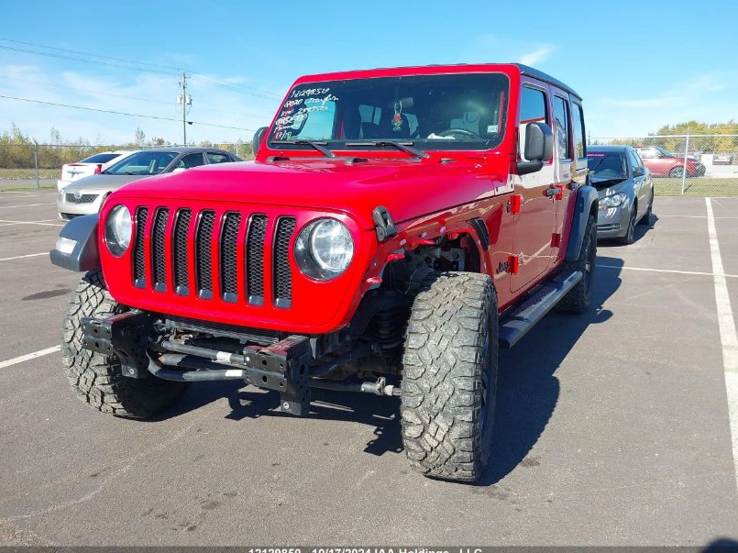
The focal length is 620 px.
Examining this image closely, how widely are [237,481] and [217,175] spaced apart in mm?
1490

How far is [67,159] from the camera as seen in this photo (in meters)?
42.4

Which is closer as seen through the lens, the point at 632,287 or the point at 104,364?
the point at 104,364

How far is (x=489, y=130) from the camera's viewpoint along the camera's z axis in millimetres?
3912

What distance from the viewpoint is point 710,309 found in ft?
20.6

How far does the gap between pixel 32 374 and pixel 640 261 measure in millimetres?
7877

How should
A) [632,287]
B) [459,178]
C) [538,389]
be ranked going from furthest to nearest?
[632,287] → [538,389] → [459,178]

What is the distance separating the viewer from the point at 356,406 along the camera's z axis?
383 centimetres

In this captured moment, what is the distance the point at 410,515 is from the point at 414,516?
0.07 ft

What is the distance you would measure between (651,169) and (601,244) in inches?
696

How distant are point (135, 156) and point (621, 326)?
31.2ft

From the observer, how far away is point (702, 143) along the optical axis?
27.2 meters

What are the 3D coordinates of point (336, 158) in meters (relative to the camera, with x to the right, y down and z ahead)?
(-0.20, -0.73, 3.82)

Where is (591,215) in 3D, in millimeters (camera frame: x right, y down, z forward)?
(2273, -618, 6363)

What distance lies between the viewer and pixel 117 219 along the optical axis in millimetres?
3060

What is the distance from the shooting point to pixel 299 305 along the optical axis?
8.62 feet

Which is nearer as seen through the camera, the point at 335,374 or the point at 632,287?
the point at 335,374

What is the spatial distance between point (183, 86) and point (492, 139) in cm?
4649

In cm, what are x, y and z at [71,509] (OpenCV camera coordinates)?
(-132, 103, 278)

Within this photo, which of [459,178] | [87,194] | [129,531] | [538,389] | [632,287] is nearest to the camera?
[129,531]

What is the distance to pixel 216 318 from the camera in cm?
280

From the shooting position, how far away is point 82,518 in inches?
106

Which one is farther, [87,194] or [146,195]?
[87,194]
